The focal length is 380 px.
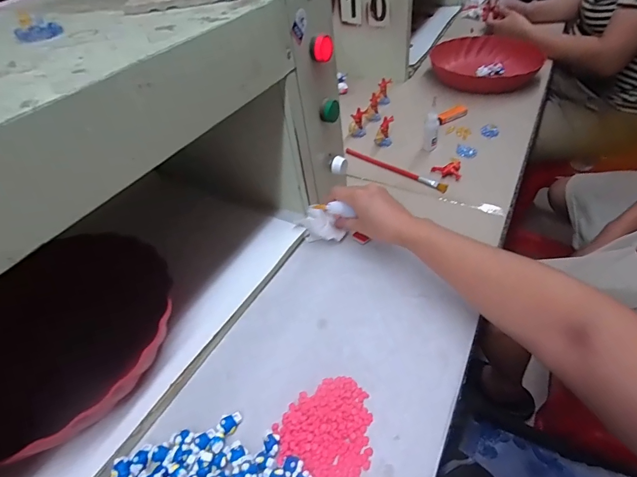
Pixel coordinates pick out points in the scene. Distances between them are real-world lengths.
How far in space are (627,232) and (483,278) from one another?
0.541 m

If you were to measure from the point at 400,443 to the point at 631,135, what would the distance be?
104.1 cm

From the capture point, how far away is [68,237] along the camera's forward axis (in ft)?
1.572

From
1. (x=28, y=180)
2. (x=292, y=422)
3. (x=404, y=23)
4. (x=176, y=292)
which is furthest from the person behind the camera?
(x=404, y=23)

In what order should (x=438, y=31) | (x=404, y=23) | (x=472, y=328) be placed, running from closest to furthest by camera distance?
(x=472, y=328) → (x=404, y=23) → (x=438, y=31)

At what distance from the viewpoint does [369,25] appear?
80.2 cm

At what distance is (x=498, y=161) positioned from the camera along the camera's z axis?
604mm

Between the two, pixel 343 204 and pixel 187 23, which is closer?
pixel 187 23

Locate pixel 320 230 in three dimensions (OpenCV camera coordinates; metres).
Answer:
(0.005, -0.011, 0.501)

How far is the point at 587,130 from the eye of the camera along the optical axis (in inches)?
36.32

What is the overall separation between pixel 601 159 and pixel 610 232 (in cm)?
37.5

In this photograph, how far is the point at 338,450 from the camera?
33.2cm

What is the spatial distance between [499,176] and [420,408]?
1.288 ft

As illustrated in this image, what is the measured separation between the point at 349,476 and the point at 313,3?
0.455 m

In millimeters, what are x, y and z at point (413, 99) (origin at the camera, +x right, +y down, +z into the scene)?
(208, -300, 801)

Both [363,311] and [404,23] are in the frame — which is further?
[404,23]

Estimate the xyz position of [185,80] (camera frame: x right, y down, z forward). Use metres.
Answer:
(-0.097, -0.117, 0.293)

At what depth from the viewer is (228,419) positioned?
1.183 ft

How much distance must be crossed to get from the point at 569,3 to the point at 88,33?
1.243m

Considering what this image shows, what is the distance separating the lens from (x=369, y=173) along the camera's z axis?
0.614m

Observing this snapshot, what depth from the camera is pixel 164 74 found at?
27.9 cm

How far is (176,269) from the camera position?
1.598 feet

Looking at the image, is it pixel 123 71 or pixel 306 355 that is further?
pixel 306 355
